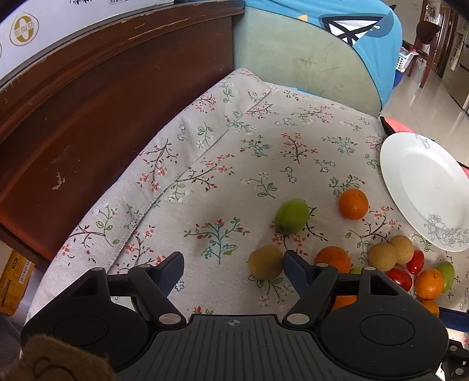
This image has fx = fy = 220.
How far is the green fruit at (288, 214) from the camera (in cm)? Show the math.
Physical size ≈ 2.8 cm
Edges: (278, 209), (306, 223)
Size in pixels = √((306 - 278)² + (223 - 209)²) = 31 px
Depth = focal length × physical size / size in pixels = 220 × 2.8 / 31 = 19.9 cm
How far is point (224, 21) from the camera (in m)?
0.269
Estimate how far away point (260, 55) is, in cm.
35.4
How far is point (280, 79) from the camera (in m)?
0.378
